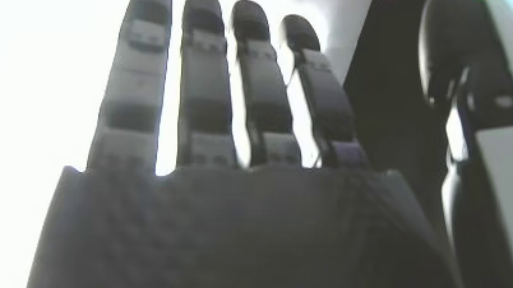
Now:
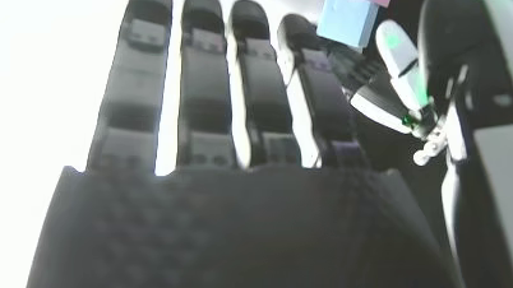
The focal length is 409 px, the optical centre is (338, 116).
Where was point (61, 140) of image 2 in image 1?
[49, 106]
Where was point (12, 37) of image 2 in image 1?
out of view
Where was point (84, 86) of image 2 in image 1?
[77, 51]
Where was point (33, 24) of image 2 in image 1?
out of view
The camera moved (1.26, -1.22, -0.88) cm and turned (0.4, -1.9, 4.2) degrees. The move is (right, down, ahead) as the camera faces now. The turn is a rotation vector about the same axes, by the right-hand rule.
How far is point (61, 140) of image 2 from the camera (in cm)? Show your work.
Match in image 1: (49, 106)
Lens distortion: too large to triangulate
Estimated depth ≈ 43.2 cm
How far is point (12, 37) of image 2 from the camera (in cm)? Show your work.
Match in image 1: out of view, so can't triangulate
Estimated depth ≈ 36.8 cm
